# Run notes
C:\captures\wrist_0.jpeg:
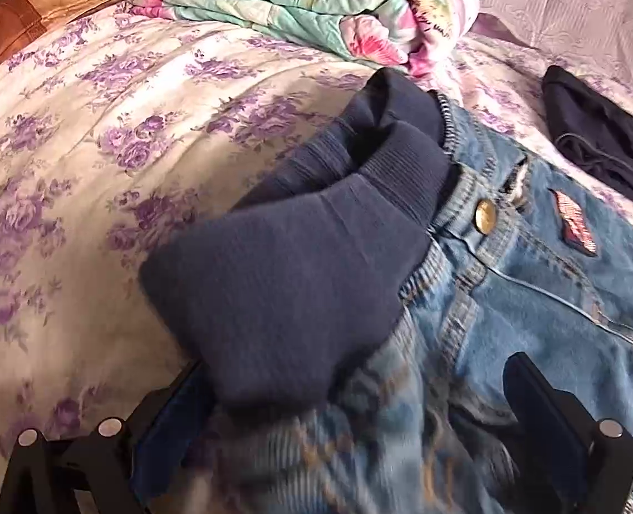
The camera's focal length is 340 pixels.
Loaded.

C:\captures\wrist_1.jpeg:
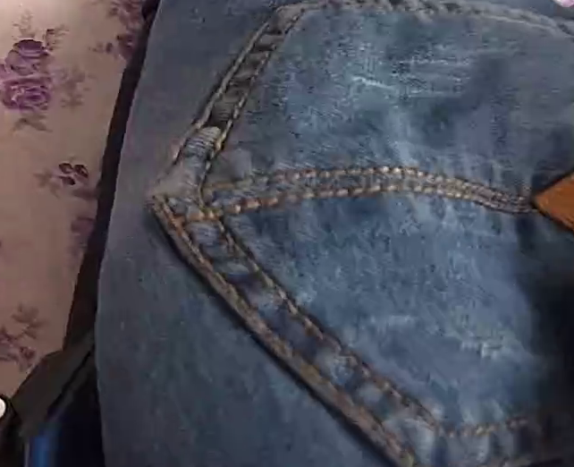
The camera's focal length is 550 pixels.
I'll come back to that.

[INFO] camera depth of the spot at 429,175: 0.10 m
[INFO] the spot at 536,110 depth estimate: 0.10 m
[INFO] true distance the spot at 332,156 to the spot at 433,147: 0.02 m
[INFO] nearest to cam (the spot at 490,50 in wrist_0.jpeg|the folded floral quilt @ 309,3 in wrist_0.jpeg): The folded floral quilt @ 309,3 in wrist_0.jpeg
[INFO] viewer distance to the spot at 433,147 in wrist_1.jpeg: 0.10 m
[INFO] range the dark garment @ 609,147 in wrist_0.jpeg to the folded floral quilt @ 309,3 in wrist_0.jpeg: 0.40 m
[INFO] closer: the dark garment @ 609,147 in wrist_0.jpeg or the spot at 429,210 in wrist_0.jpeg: The spot at 429,210 in wrist_0.jpeg
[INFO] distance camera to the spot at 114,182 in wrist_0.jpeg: 0.15 m
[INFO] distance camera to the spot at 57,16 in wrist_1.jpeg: 0.21 m
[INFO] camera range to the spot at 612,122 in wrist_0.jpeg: 0.33 m
